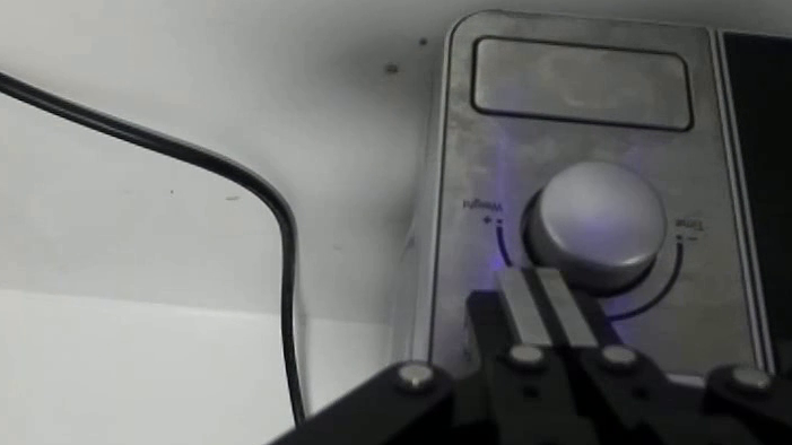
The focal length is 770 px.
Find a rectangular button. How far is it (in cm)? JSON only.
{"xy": [595, 86], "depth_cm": 21.2}
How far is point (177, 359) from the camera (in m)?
0.49
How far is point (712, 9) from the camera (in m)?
0.24
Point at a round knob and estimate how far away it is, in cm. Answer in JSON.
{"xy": [595, 229], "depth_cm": 18.0}
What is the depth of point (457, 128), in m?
0.20
